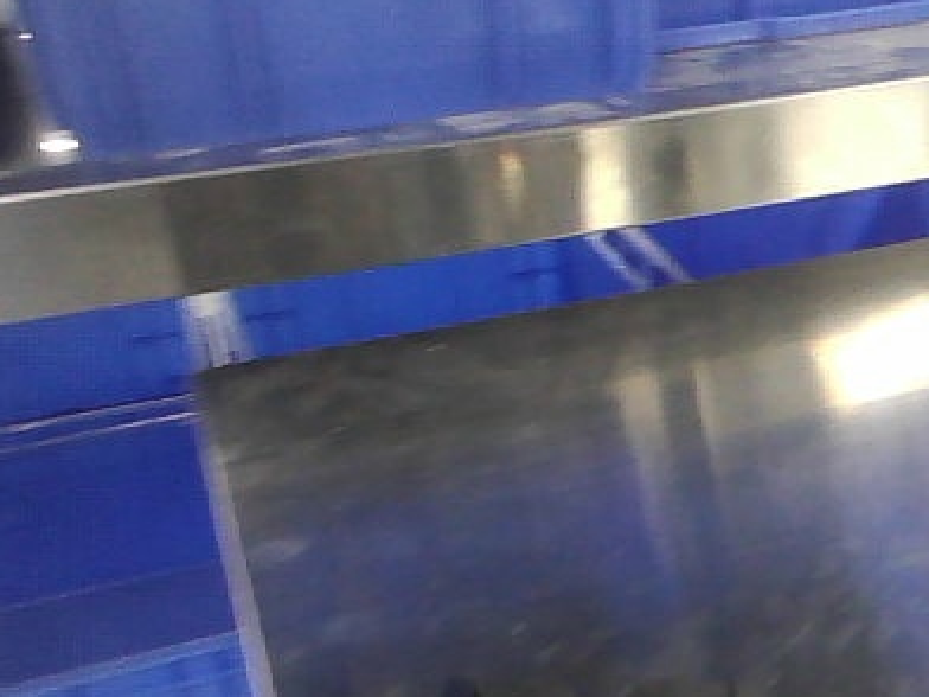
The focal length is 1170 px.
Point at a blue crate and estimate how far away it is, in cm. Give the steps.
Position in the image: (148, 72)
Opposite edges: (41, 72), (643, 72)
Size in pixels = 643 - 41 = 602 px
Real size ~ 31.2 cm
Distance = focal length * real size / size in pixels = 1170 * 31.2 / 602 = 60.6 cm
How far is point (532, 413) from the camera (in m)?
0.569
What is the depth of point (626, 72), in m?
0.652
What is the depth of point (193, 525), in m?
0.945
